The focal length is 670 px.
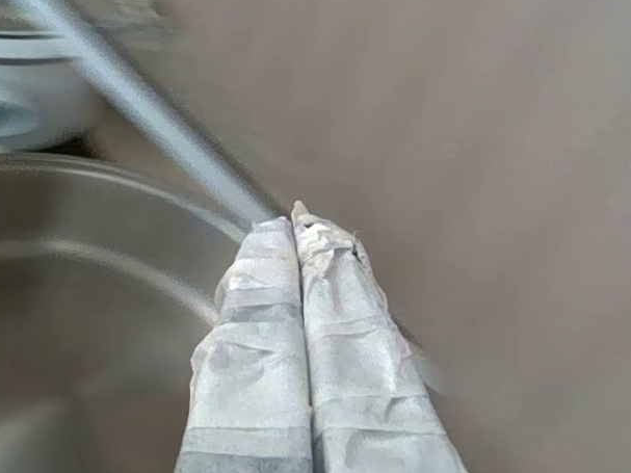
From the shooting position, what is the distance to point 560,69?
1.269 ft

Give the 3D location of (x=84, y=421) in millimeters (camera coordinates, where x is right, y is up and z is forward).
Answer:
(-146, -117, 404)

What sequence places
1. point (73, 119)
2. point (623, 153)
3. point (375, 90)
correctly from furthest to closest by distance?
point (73, 119)
point (375, 90)
point (623, 153)

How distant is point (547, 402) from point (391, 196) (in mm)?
171

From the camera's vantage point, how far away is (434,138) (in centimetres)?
45.3

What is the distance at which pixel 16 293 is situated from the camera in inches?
17.22

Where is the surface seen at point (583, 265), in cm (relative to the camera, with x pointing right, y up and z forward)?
(14.8, -1.7, 39.1)

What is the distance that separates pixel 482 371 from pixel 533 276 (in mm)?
76

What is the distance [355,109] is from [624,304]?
22.6cm

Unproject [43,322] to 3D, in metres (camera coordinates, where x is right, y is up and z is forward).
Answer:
(-0.186, -0.059, 0.436)

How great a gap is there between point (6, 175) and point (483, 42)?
314mm

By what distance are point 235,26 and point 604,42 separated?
1.048ft

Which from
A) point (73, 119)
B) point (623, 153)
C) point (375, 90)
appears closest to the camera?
point (623, 153)

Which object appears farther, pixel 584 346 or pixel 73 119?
pixel 73 119

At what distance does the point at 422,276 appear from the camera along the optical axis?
1.562 feet

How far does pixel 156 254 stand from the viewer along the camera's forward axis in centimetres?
48.1

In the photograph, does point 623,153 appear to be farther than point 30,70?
No

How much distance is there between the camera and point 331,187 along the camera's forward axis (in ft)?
1.75

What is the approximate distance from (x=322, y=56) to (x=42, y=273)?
0.860 ft

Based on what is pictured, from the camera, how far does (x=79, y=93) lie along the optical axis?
0.60 m

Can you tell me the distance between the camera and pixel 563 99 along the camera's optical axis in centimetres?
38.8

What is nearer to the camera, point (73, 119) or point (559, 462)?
point (559, 462)

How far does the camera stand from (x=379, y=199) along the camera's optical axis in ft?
1.62
